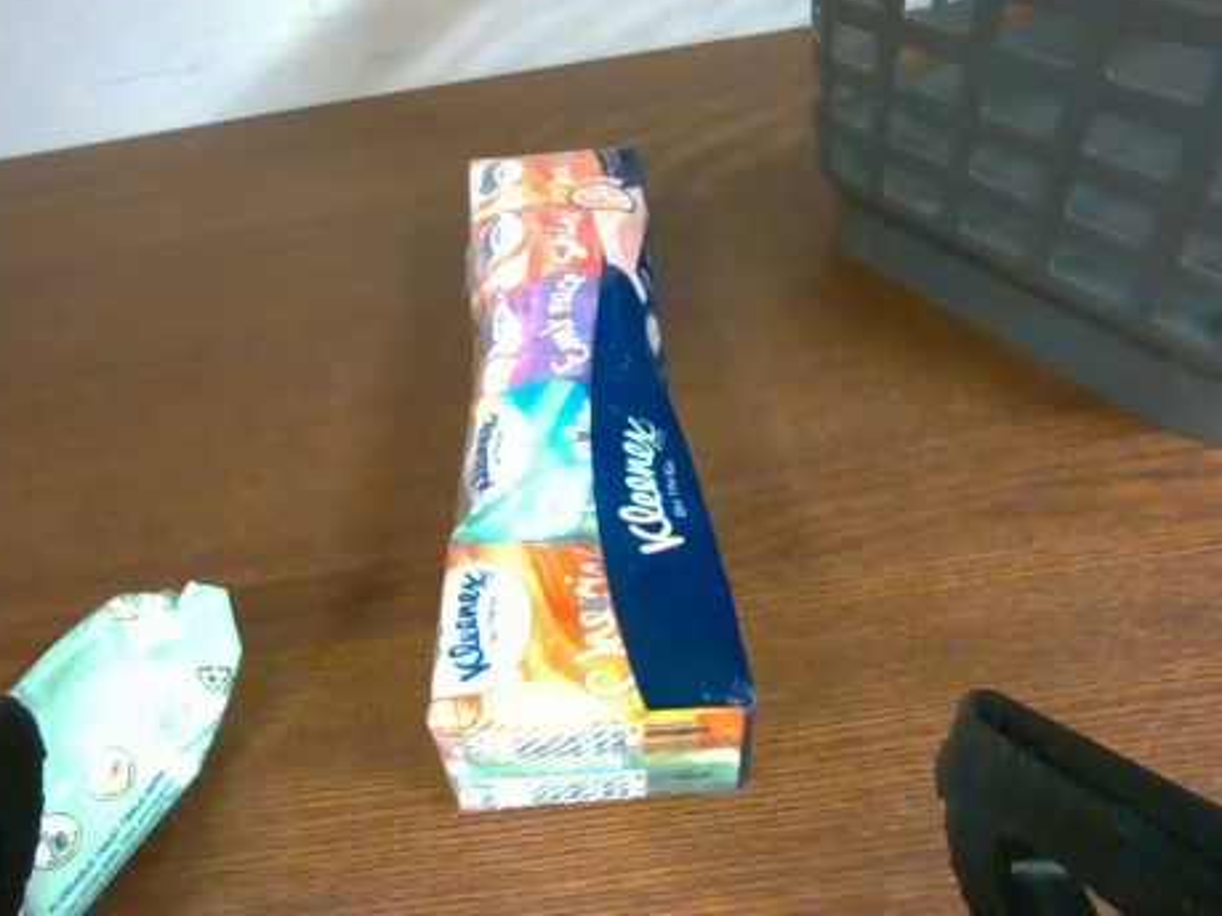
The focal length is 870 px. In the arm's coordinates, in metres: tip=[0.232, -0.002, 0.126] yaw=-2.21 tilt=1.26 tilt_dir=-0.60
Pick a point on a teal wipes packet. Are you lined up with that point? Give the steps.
Teal wipes packet: pixel (123, 690)
Spot straight below the gripper: below the picture
Offset right in the picture ≈ -0.119 m
Offset up in the picture ≈ 0.073 m
Picture right, in the arm's axes = (cos(yaw), sin(yaw)) = (cos(-2.21), sin(-2.21)) = (-0.597, -0.803)
Picture up, in the arm's axes = (-sin(yaw), cos(yaw)) = (0.803, -0.597)
Move = offset right × picture right + offset up × picture up = -0.119 × (-0.597, -0.803) + 0.073 × (0.803, -0.597) = (0.130, 0.052) m
Target = tip + move = (0.232, -0.002) + (0.130, 0.052) = (0.362, 0.050) m
Distance to move = √(0.130² + 0.052²) = 0.140 m
Lined up (within 0.02 m)? 0.140 ≥ 0.02, so no
